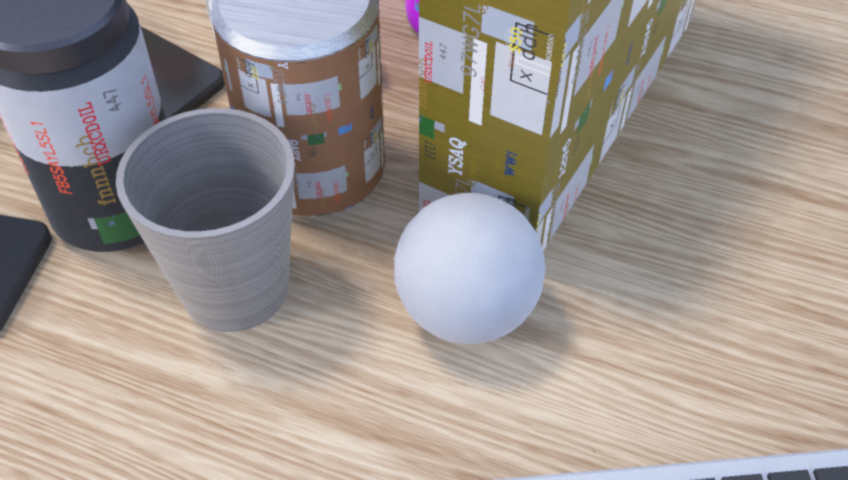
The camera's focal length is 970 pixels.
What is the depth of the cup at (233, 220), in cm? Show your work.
Actual size ~ 9.8 cm
Endpoints: (171, 117), (282, 302)
Size in pixels = sqrt((282 - 171)**2 + (302 - 117)**2) = 216 px
Depth = focal length * actual size / size in pixels = 970 * 9.8 / 216 = 44.0 cm
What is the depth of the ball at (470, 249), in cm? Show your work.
Actual size ~ 6.4 cm
Endpoints: (470, 193), (470, 343)
Size in pixels = 343 - 193 = 150 px
Depth = focal length * actual size / size in pixels = 970 * 6.4 / 150 = 41.4 cm
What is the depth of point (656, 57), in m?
0.535
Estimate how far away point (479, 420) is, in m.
0.417
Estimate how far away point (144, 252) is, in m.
0.475
